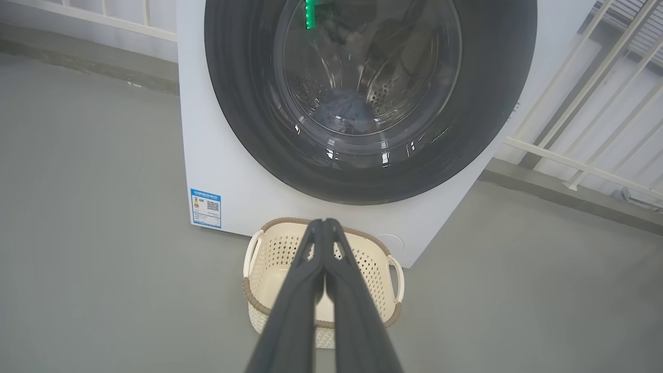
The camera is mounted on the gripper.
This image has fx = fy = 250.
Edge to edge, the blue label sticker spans 6.4 cm.
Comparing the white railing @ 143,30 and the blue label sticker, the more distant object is the white railing.
